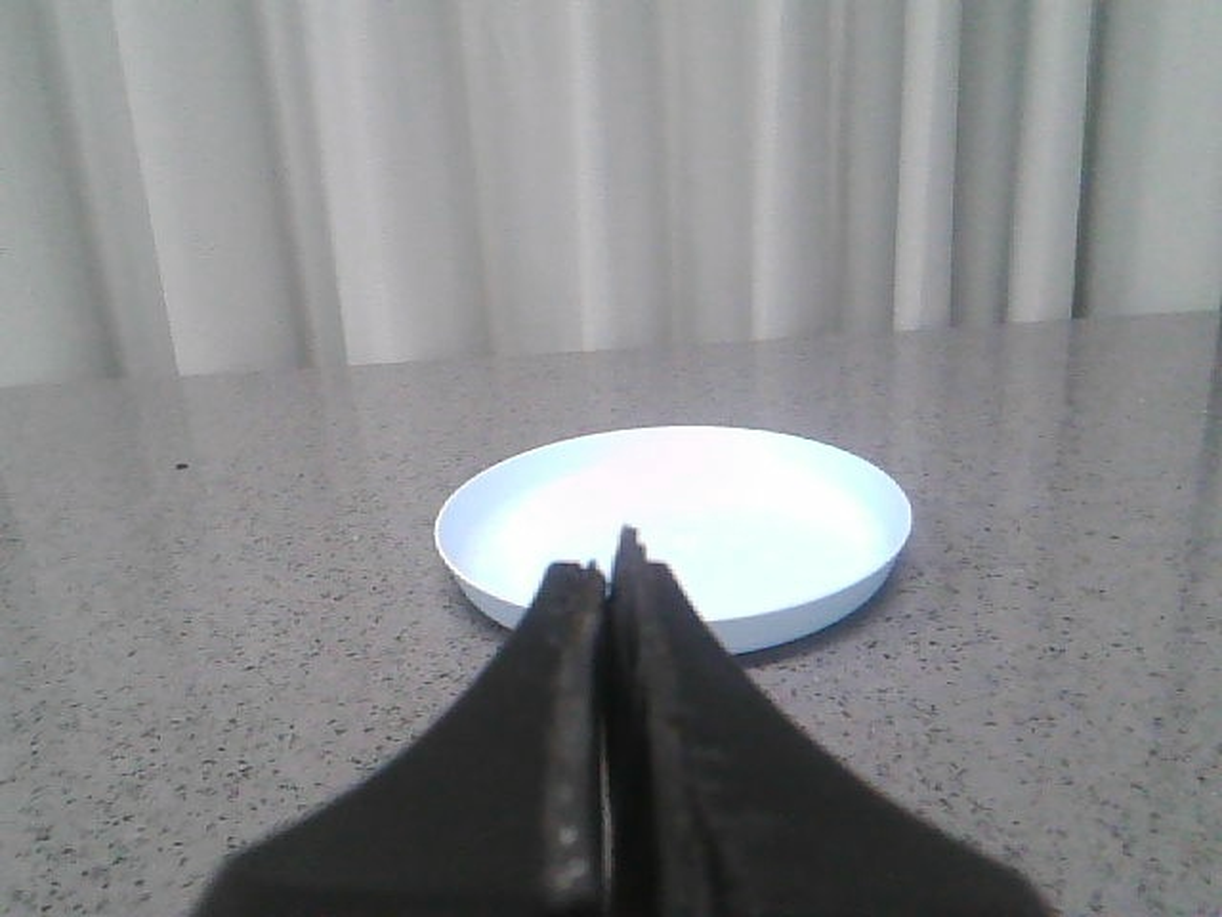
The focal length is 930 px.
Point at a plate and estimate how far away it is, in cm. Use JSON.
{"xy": [671, 516], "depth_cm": 41.1}
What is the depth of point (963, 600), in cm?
32.8
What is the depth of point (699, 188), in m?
0.691
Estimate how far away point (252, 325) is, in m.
0.704
